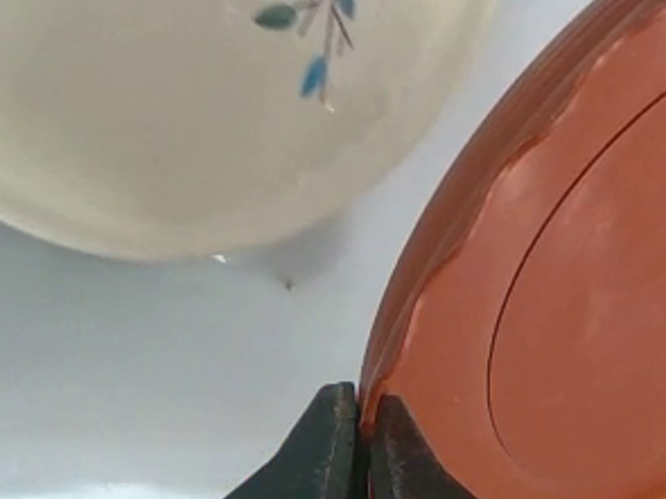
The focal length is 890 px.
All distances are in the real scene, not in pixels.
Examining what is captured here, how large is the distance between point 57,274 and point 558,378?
17.6 cm

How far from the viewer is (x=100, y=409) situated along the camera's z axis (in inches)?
7.69

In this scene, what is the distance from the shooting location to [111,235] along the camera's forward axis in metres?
0.222

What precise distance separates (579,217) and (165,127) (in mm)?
121

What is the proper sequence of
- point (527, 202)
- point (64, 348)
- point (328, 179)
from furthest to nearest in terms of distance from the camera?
1. point (64, 348)
2. point (328, 179)
3. point (527, 202)

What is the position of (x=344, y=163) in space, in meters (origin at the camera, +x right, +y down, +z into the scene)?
(0.004, -0.025, 0.264)

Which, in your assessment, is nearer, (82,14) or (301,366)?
(82,14)

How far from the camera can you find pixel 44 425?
0.171 m

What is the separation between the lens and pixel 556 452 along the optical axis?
0.178 meters

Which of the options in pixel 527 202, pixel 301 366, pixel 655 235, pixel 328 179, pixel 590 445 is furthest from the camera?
pixel 301 366

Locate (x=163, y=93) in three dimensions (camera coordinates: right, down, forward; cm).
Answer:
(-4.3, -3.9, 22.8)

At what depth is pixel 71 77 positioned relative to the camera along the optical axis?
8.42 inches

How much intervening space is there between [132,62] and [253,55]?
0.035 metres

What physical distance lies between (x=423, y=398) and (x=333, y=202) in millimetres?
123

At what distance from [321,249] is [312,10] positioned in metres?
0.109

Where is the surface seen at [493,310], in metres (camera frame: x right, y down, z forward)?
(0.027, 0.010, 0.148)

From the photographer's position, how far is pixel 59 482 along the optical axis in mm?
165

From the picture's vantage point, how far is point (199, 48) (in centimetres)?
23.2

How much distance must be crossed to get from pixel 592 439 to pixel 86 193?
132mm

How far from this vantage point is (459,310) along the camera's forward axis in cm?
14.2

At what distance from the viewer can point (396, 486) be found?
0.097 meters

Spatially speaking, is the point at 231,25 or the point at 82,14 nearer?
the point at 82,14

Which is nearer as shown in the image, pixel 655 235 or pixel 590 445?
pixel 655 235
